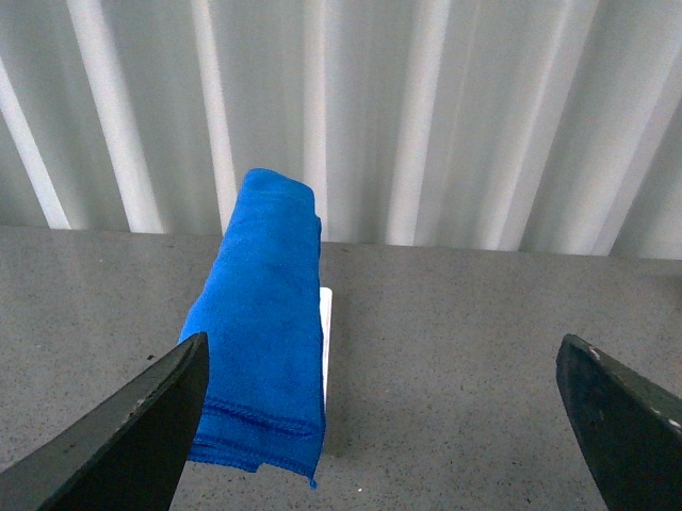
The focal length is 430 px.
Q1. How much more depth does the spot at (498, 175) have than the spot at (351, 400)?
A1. 9.1 inches

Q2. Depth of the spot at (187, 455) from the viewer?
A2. 3.6 inches

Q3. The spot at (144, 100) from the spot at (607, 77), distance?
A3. 25.8 inches

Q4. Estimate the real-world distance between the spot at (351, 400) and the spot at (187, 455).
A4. 14.0 inches

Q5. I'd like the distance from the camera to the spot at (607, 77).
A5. 23.1 inches

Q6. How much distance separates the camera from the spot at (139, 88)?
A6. 23.4 inches

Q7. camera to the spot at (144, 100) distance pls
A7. 23.8 inches

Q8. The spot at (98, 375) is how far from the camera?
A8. 17.4 inches

